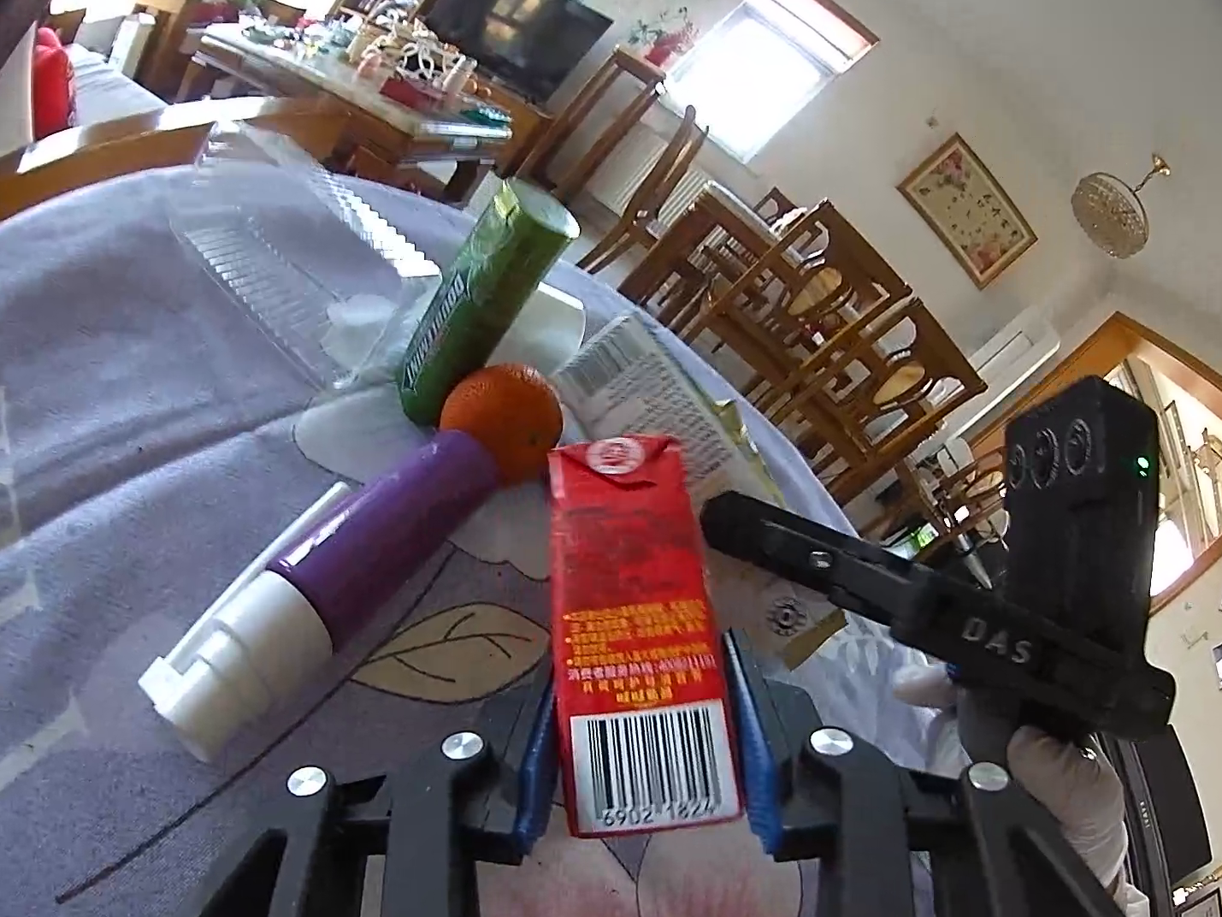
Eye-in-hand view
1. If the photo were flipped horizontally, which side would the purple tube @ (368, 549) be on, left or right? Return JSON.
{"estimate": "right"}
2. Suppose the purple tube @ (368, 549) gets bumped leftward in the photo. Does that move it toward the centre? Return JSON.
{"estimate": "no"}
